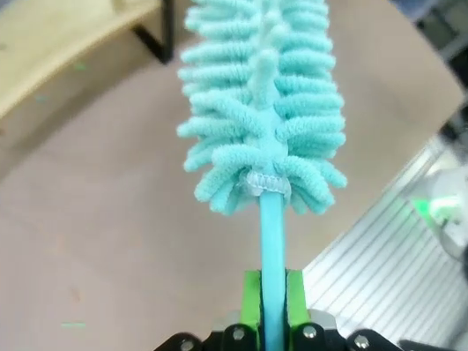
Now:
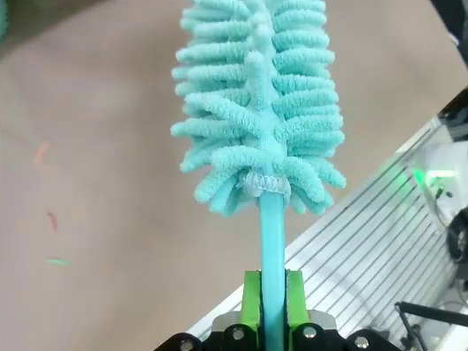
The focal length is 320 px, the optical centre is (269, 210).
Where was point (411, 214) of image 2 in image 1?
[418, 247]
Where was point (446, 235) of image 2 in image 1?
[461, 263]
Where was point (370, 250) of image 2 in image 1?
[374, 289]
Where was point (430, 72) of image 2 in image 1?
[415, 103]
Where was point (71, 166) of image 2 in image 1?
[80, 249]
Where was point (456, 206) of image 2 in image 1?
[466, 233]
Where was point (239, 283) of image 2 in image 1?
hidden
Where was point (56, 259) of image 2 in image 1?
[76, 321]
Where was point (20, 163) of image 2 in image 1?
[41, 249]
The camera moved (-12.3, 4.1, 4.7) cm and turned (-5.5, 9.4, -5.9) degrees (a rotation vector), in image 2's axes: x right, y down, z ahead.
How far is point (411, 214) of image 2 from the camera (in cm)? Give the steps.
Match in image 1: (418, 247)
Lens distortion: too large to triangulate
Estimated depth ≈ 76.4 cm
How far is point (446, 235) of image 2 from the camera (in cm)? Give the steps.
Match in image 1: (461, 263)
Lens distortion: too large to triangulate
Estimated depth ≈ 83.0 cm
